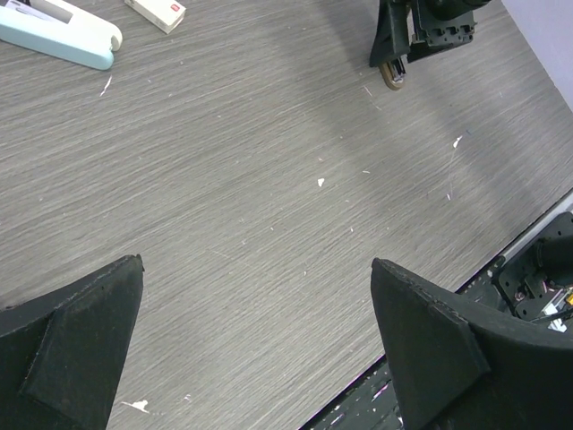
Report the depth value at point 466,193. Measure in inches.
Answer: 20.5 in
Depth estimate for the stapler seen at 53,34, please. Measure in inches.
Answer: 12.9 in
How distant is point 138,56 from the stapler seen at 53,34? Measure in inches.
Answer: 3.1 in
Tell me if point 41,190 is beyond 7 in from the camera.
Answer: yes
Point 93,382 — depth? Measure in inches.
Answer: 4.0 in
